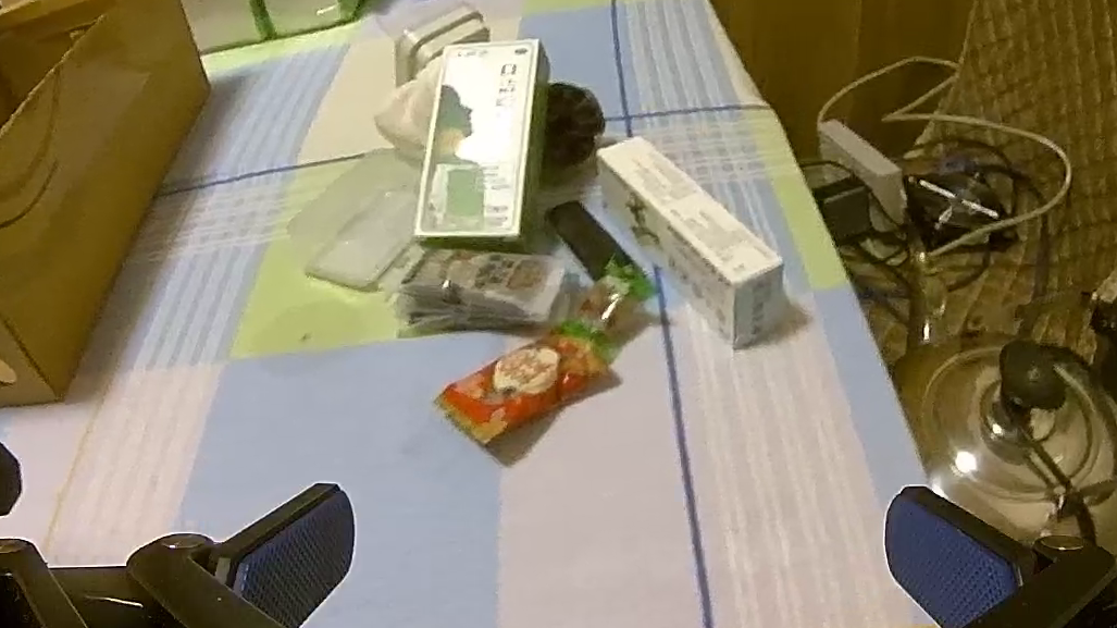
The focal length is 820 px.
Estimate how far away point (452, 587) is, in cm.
28.7
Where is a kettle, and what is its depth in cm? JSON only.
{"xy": [1026, 427], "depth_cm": 47.6}
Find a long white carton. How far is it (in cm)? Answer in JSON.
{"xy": [691, 225], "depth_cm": 36.7}
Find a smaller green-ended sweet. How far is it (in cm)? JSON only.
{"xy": [612, 296], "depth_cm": 37.5}
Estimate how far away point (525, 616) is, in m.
0.28
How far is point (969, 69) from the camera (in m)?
0.91
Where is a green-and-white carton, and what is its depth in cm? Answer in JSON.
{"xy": [479, 149], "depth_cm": 41.0}
